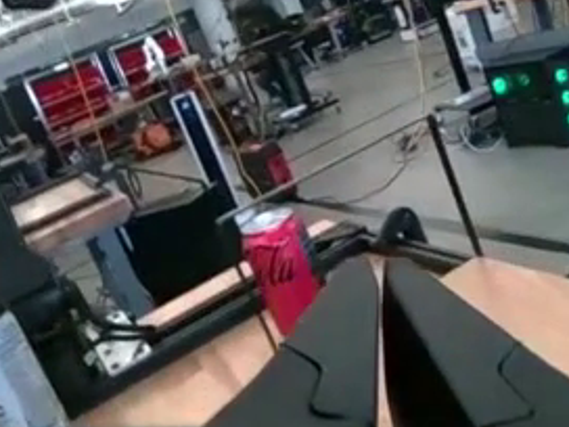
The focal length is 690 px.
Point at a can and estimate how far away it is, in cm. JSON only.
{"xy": [277, 241], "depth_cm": 63.7}
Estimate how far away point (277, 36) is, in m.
5.072
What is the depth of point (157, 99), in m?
4.645
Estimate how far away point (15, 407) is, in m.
0.578
